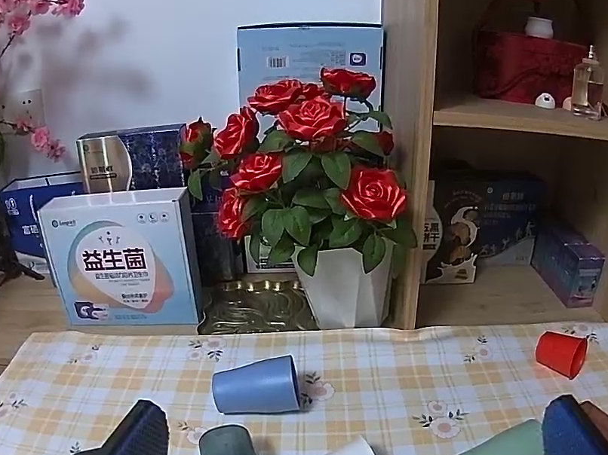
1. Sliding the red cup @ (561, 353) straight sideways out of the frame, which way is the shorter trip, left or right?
right
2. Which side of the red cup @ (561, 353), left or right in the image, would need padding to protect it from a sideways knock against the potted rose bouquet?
left
